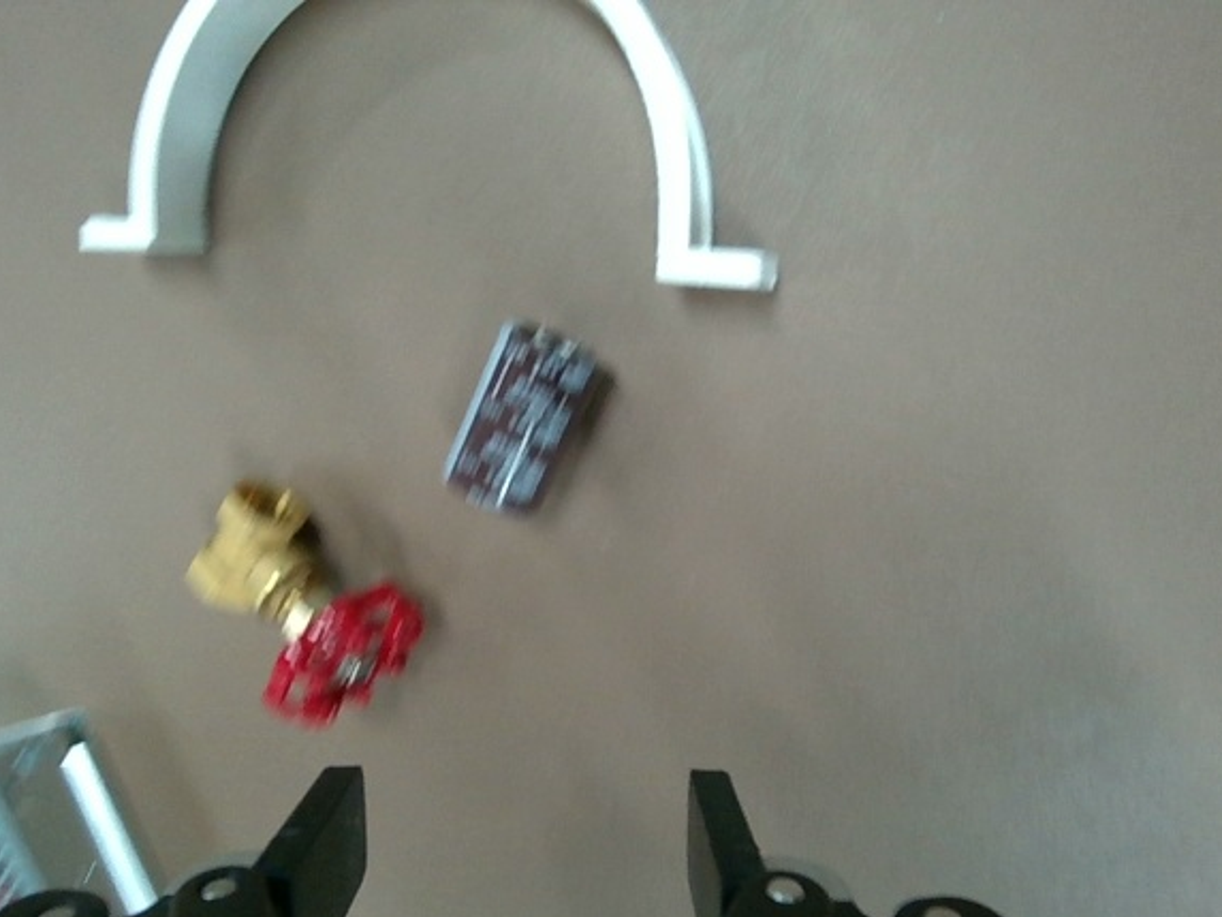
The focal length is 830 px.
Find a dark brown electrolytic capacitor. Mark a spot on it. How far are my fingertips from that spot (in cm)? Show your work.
Where the fingertips would meet: pixel (523, 835), depth: about 16.4 cm
Dark brown electrolytic capacitor: pixel (541, 379), depth: about 22.1 cm
Forward = object depth - fingertip depth = 22.1 - 16.4 = 5.7 cm
Right of the fingertips: about 0.1 cm
Down from the fingertips: about -10.0 cm
Distance = sqrt(forward^2 + right^2 + down^2) = sqrt(5.7^2 + 0.1^2 + (-10.0)^2) = 11.5 cm
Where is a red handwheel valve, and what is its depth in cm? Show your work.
Pixel: (357, 642)
Edges: (285, 715), (405, 594)
Size in the image = sqrt((405 - 285)^2 + (715 - 594)^2) = 170 px
Actual size: about 4.8 cm
Distance from the camera = focal length * actual size / size in the image = 830 * 4.8 / 170 = 23.4 cm
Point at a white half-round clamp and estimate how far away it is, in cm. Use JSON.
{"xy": [214, 41], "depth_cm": 22.4}
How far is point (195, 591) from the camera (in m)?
0.291
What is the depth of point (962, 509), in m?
0.219
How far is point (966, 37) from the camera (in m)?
0.195
